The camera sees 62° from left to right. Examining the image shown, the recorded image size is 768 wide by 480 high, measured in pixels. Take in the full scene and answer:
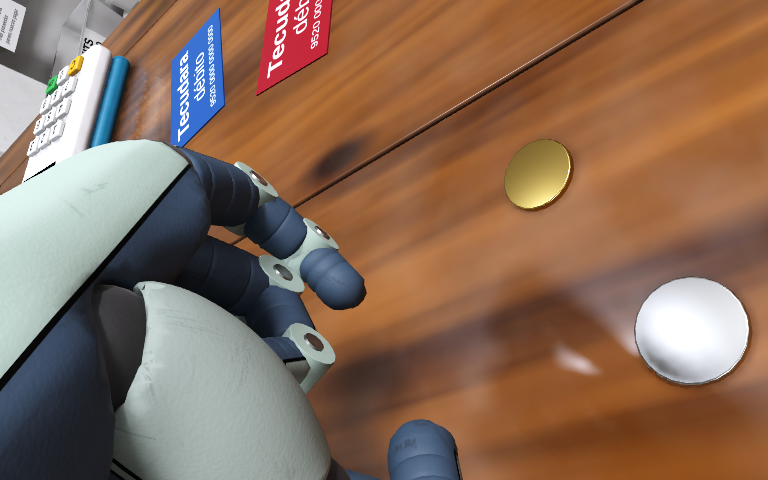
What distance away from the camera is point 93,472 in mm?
68

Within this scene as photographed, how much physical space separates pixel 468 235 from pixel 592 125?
5.0 centimetres

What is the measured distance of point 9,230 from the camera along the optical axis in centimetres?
7.5

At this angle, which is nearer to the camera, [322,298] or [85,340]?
[85,340]

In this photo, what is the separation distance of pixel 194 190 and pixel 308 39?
22.4 centimetres

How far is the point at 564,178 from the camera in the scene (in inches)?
7.35

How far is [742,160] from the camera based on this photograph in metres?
0.156

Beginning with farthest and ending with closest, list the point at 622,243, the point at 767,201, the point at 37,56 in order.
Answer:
the point at 37,56
the point at 622,243
the point at 767,201

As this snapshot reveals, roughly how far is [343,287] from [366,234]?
0.285 feet

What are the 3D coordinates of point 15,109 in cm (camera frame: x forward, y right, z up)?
(133.4, -76.5, 27.1)

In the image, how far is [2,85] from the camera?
1.332 meters

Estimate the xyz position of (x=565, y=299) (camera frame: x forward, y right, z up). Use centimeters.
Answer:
(17.7, 5.0, -1.6)

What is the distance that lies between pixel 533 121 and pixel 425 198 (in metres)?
0.046

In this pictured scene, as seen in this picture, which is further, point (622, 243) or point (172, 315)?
point (622, 243)

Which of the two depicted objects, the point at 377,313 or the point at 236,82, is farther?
the point at 236,82

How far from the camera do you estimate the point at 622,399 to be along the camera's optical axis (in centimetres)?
15.8

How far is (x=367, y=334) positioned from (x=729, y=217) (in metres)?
0.120

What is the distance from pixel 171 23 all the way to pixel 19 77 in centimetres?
112.5

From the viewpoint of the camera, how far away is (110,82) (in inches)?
18.40

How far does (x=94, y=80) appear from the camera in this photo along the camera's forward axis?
45.7cm

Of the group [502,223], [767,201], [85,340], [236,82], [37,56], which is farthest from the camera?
[37,56]

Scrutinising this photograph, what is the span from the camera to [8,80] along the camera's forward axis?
134.6 centimetres

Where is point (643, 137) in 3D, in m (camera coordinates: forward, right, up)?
(0.176, 0.071, 0.028)
